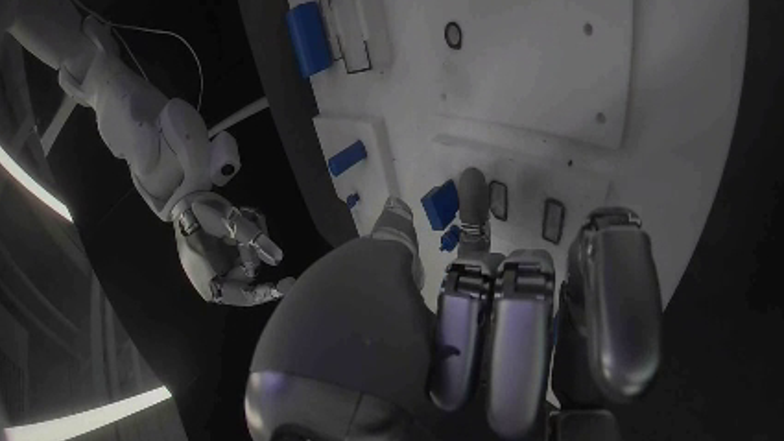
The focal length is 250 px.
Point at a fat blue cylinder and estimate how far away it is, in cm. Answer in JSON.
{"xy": [308, 34], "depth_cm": 20.6}
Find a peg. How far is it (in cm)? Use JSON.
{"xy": [438, 205], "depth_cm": 17.0}
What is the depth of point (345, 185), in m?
0.325
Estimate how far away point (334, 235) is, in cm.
57.6
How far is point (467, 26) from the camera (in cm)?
11.5
